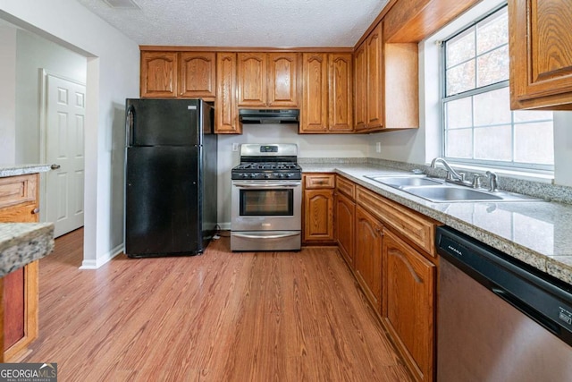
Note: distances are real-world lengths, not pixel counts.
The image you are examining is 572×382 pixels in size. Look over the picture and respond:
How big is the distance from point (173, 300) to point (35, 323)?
782 millimetres

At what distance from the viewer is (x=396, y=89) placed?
104 inches

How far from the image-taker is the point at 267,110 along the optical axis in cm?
347

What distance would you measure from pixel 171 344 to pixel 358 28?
313cm

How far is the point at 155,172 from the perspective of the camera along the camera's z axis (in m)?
3.02

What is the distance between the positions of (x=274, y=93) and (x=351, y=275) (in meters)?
2.24

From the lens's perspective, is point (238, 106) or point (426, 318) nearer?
point (426, 318)

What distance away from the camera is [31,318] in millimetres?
1580

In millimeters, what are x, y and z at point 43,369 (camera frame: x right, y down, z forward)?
(-1103, 812, 1387)

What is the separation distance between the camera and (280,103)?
143 inches

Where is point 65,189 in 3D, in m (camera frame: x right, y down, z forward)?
(-2.84, -0.02, 3.93)

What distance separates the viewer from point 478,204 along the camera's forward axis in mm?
1280

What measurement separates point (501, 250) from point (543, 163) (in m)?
1.10

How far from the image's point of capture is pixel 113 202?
3.11 meters

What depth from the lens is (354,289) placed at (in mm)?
2352

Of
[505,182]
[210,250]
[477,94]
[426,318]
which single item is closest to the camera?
[426,318]

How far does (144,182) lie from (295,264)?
1.68 metres

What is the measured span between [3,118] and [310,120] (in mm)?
3322

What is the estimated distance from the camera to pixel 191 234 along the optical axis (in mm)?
3080

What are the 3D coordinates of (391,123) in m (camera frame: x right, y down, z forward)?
(0.91, -0.58, 2.64)

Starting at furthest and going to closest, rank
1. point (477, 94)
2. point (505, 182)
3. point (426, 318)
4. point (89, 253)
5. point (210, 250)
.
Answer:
point (210, 250), point (89, 253), point (477, 94), point (505, 182), point (426, 318)

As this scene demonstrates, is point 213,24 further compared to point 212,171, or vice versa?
point 212,171

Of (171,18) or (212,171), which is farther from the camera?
(212,171)
